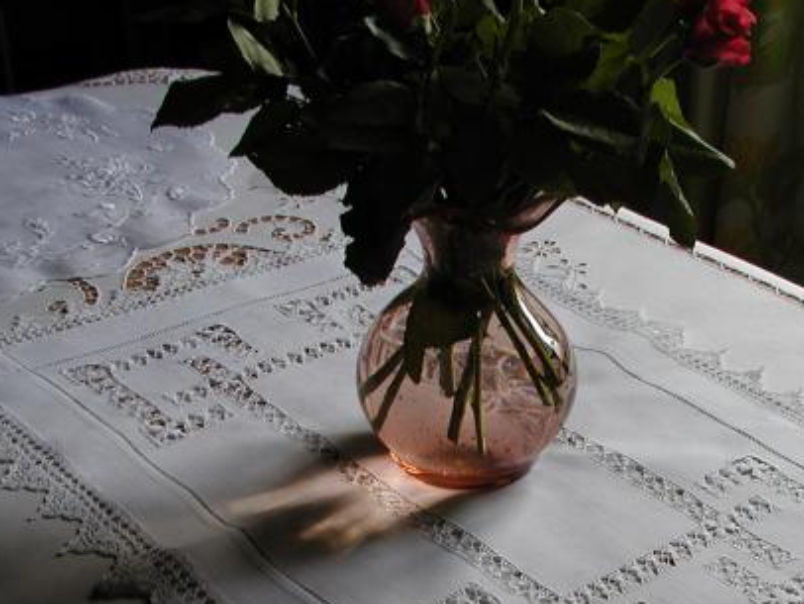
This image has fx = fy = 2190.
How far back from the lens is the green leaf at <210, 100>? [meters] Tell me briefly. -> Estimated at 1.44 meters.
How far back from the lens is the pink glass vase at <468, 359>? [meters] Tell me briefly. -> Estimated at 1.54 meters.
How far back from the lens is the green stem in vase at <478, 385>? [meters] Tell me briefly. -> Estimated at 1.54 meters.
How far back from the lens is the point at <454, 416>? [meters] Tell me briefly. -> Estimated at 1.55 meters.
